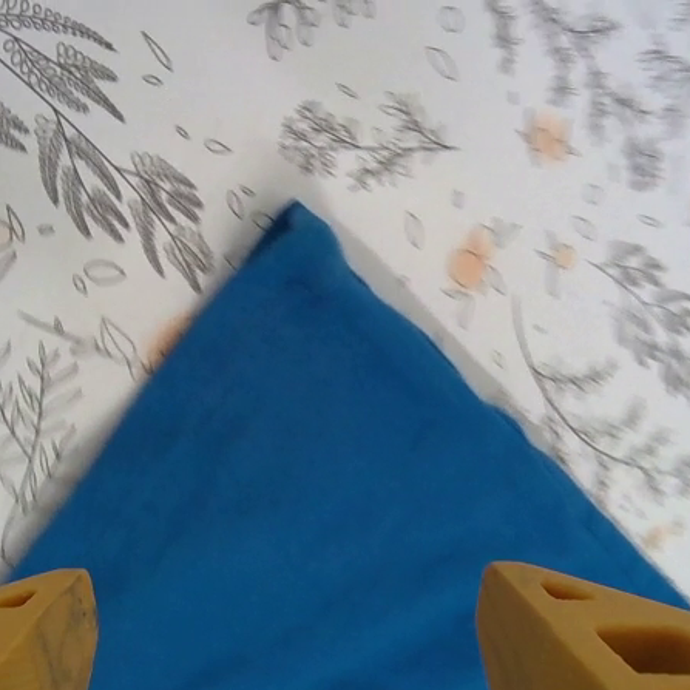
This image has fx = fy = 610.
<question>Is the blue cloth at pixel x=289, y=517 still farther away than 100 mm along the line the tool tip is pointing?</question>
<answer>No.</answer>
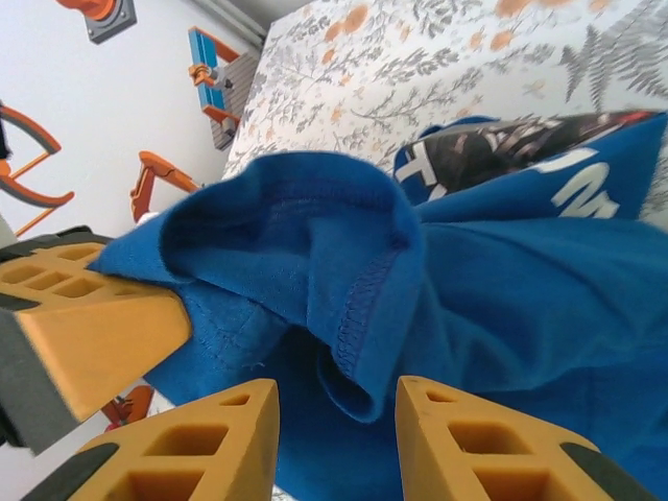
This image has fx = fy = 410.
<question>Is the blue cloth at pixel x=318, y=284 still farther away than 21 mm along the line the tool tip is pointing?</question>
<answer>Yes.</answer>
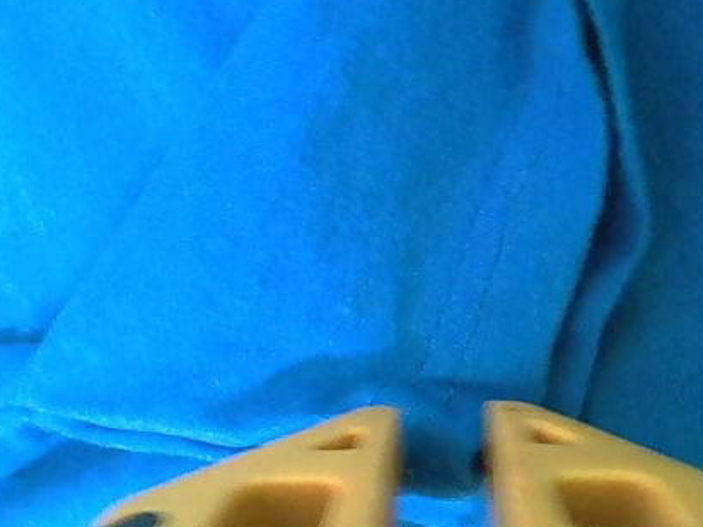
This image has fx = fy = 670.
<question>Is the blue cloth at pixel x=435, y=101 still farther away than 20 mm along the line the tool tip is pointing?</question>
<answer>Yes.</answer>
